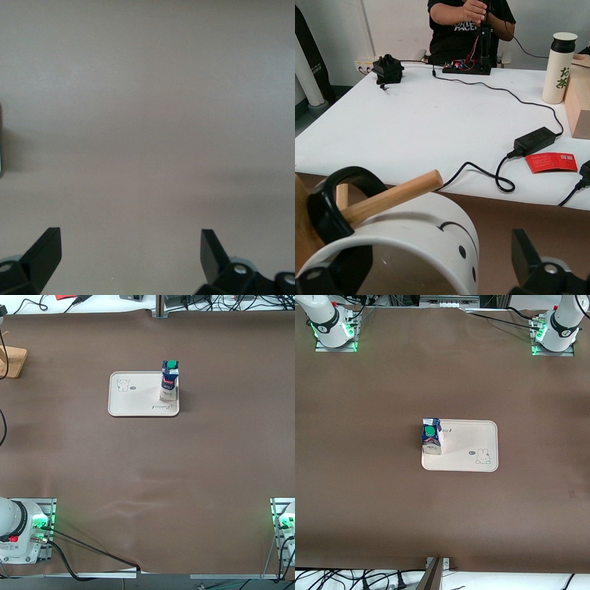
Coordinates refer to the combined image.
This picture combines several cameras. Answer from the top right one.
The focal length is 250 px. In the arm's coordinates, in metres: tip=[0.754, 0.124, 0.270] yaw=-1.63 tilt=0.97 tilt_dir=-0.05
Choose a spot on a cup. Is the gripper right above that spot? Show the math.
Cup: at (417, 230)
Spot straight below the gripper: (442, 236)
Error right in the image ~ -0.010 m
Error up in the image ~ -0.015 m, ignoring height (the point only appears above the landing spot because of the viewpoint)
Image right, in the arm's axes = (cos(yaw), sin(yaw)) = (cos(-1.63), sin(-1.63)) = (-0.059, -0.998)
Image up, in the arm's axes = (-sin(yaw), cos(yaw)) = (0.998, -0.059)
Move = error right * image right + error up * image up = -0.010 * (-0.059, -0.998) + (-0.015) * (0.998, -0.059) = (-0.014, 0.011) m
Target = tip + move = (0.754, 0.124) + (-0.014, 0.011) = (0.740, 0.135) m
Distance to move = sqrt((-0.014)**2 + 0.011**2) = 0.018 m
Lined up (within 0.02 m)? 0.018 < 0.02, so yes
